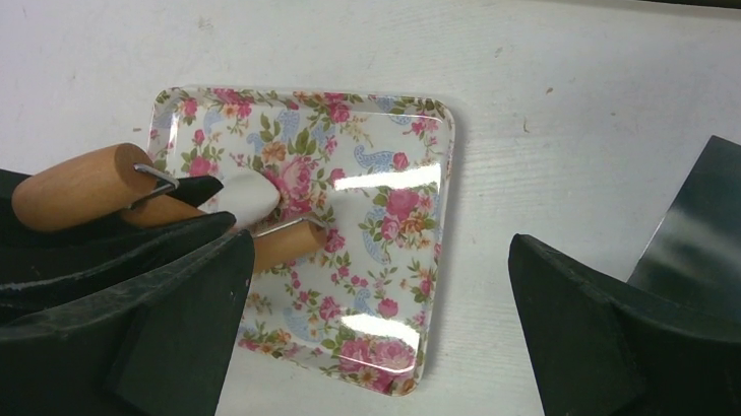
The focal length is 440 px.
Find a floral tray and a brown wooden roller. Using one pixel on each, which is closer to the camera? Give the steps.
Floral tray: pixel (352, 151), depth: about 34.7 cm
Brown wooden roller: pixel (95, 183), depth: about 20.0 cm
Comparison: 20.0 < 34.7
Closer: brown wooden roller
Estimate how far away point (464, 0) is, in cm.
32.4
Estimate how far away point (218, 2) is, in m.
0.417
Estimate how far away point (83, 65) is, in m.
0.486
